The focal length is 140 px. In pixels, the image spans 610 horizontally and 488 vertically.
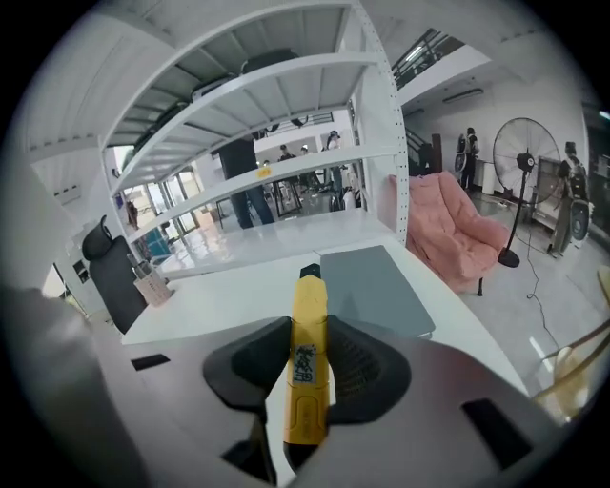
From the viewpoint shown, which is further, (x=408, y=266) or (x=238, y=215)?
(x=238, y=215)

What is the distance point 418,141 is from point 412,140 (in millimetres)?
269

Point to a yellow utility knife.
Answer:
(308, 362)

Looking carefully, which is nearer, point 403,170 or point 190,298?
point 190,298

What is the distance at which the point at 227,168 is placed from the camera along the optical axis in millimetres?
1290

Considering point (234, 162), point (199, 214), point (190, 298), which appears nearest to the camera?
point (190, 298)

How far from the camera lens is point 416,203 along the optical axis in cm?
96.0

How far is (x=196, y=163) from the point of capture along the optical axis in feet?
16.982

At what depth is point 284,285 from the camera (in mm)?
320

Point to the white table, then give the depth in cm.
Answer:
[218,291], 34.5 cm

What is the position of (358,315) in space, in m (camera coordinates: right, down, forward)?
(0.076, 0.101, 0.197)

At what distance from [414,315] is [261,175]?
0.670 m

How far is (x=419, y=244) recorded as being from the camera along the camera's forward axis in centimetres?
80.1

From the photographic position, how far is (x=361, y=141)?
3.100ft

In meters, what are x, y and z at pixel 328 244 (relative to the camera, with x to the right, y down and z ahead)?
(0.114, -0.013, 0.787)

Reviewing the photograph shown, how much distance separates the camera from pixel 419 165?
11.328ft

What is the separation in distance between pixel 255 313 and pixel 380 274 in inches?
10.03

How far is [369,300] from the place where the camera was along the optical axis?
21.4 centimetres

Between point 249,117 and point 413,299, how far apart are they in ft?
4.105
